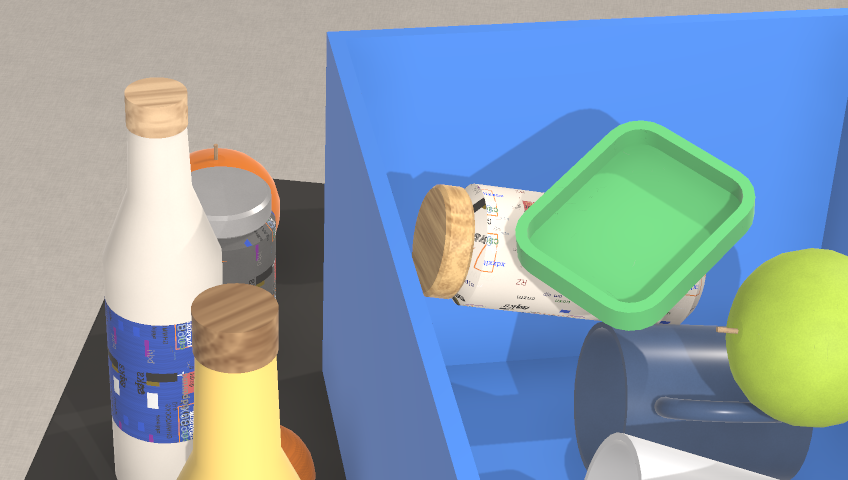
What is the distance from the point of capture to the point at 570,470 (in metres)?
1.084

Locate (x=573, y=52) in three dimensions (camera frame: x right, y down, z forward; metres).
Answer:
(0.080, -0.100, 1.060)

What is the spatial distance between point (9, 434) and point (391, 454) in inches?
68.38

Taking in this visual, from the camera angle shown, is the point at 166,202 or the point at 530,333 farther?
the point at 530,333

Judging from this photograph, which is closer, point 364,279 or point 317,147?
point 364,279

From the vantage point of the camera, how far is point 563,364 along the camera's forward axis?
3.824 feet

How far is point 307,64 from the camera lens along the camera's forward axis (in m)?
3.426

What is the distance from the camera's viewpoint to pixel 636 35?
1061 mm

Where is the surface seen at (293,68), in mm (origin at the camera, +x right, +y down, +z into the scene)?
(-224, -294, 3412)

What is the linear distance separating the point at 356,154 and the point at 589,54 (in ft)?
0.566

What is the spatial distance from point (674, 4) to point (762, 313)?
2824mm

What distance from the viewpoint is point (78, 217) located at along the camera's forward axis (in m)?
2.990

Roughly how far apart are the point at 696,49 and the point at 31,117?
2305mm

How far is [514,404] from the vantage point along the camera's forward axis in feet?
3.712

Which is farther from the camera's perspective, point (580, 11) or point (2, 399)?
point (580, 11)

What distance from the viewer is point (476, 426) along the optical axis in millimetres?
1113

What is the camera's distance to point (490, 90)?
1.064 metres

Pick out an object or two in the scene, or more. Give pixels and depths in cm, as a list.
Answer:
- mug [677, 399]: 95.7 cm
